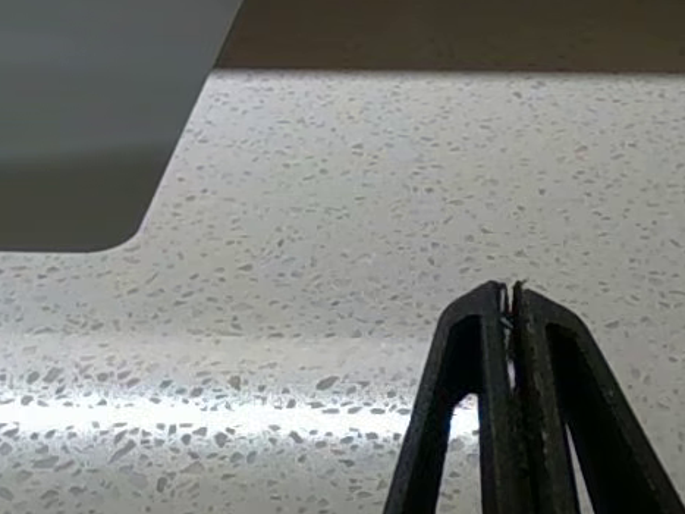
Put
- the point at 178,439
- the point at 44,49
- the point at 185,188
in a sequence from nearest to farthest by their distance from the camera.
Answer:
1. the point at 178,439
2. the point at 185,188
3. the point at 44,49

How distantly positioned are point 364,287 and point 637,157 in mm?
119

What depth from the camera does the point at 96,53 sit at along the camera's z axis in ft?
1.928

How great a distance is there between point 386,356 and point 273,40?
222 mm

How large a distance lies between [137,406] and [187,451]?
0.94 inches

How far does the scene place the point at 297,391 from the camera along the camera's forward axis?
262 mm

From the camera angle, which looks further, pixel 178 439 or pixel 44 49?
pixel 44 49

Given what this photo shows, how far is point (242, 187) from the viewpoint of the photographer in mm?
350

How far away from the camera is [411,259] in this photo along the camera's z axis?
30.6 centimetres

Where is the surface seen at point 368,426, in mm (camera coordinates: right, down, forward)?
(7, 45, 247)

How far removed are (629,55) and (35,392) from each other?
0.279 m

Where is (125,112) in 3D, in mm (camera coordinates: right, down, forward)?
(-130, -86, 603)

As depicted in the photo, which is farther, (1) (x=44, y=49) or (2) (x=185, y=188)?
(1) (x=44, y=49)

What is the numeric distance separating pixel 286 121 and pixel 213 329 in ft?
0.415

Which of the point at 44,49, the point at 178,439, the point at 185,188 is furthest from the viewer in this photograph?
the point at 44,49

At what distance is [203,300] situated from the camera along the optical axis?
299 mm

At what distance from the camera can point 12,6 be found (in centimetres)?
58.4

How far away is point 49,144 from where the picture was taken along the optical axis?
614 mm

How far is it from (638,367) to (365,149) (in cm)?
14.8

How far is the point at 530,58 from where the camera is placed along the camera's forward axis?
41.2cm

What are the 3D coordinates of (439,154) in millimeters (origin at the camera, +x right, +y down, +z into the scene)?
(37, -37, 357)

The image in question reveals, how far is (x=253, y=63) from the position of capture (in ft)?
1.412

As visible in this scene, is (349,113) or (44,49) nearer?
(349,113)
